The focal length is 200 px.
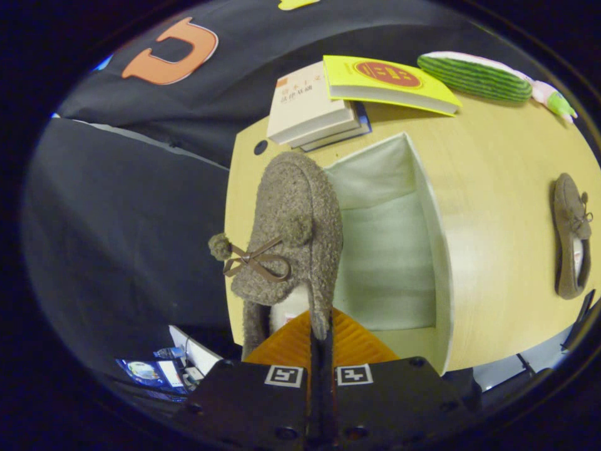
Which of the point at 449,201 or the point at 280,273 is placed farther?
the point at 449,201

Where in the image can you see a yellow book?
[388, 81]

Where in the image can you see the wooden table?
[494,188]

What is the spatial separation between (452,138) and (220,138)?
32.56 inches

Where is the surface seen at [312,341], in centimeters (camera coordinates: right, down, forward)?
(0.5, 7.3, 9.6)

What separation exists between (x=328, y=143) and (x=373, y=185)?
8.66 inches

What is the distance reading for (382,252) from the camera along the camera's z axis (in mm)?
313

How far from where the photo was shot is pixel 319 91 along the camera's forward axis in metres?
0.33

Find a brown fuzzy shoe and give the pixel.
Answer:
(288, 232)

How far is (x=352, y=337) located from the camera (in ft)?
0.31

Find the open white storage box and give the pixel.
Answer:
(438, 250)

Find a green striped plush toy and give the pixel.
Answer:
(476, 76)

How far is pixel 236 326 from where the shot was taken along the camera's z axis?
486 mm

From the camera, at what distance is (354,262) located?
0.34 metres

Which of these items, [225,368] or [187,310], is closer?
[225,368]

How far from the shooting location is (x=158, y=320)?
0.61 metres

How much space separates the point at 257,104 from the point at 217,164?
41.4 centimetres

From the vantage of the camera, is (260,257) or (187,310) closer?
(260,257)

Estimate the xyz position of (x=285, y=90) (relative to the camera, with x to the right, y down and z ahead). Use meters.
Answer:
(-0.046, -0.379, 0.398)

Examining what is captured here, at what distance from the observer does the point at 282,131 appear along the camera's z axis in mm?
358

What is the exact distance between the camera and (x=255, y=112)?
24.97 inches

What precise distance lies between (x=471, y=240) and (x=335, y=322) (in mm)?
278
